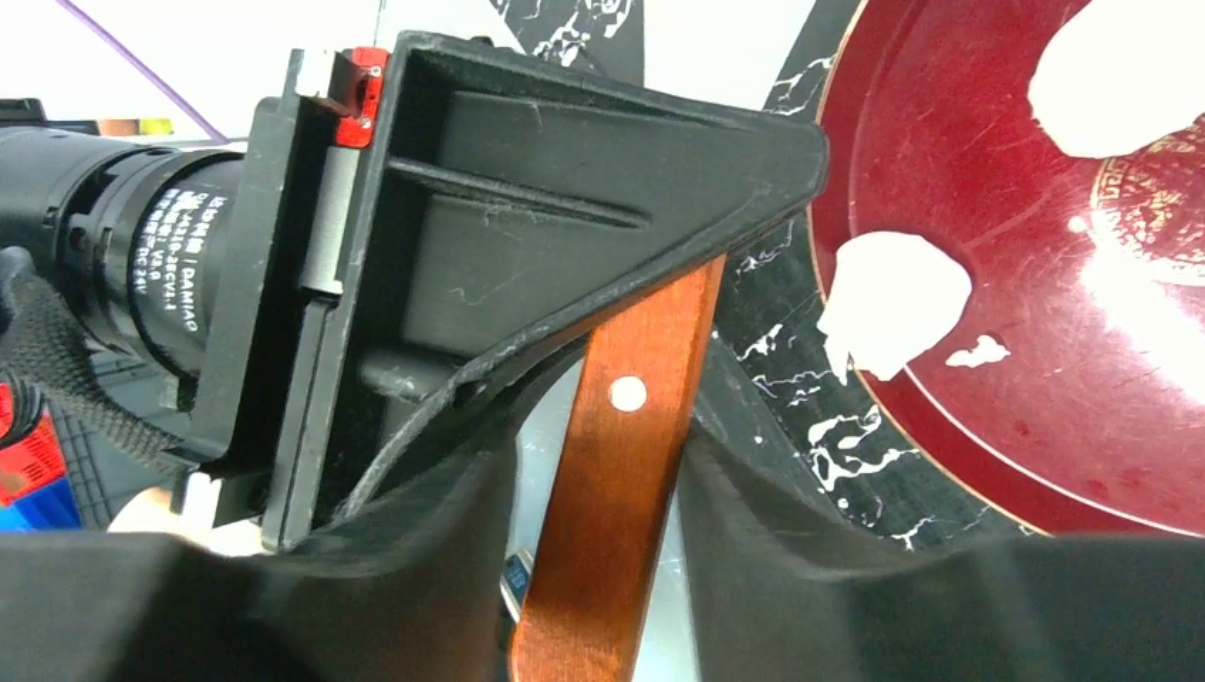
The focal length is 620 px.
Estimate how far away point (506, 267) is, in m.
0.120
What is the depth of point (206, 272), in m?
0.126
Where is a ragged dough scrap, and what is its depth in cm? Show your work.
Location: (901, 284)
Endpoints: (841, 246), (923, 352)
Size in the image = √((923 - 841)² + (352 - 246)²) = 134 px
Actual size ≈ 6.6 cm
Depth = focal length × actual size / size in the image = 620 × 6.6 / 134 = 30.5 cm
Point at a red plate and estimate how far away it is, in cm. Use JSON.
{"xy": [1065, 426], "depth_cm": 27.5}
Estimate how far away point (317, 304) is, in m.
0.114
